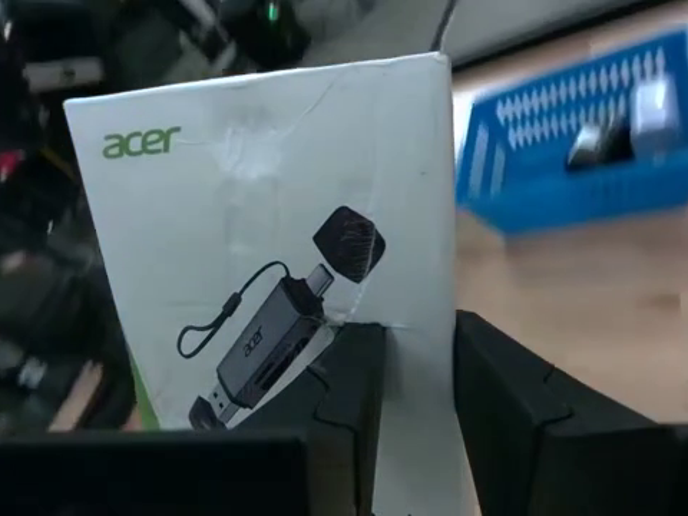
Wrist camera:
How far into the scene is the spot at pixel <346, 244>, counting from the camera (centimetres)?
9.7 centimetres.
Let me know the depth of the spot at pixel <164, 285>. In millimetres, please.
Roughly 113 millimetres.
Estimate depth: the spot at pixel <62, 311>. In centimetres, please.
Approximately 49.2 centimetres.
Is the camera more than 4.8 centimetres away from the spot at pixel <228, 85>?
Yes
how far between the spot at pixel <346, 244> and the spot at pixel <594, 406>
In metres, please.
About 0.054 metres apart.
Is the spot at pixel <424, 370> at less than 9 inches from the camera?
Yes
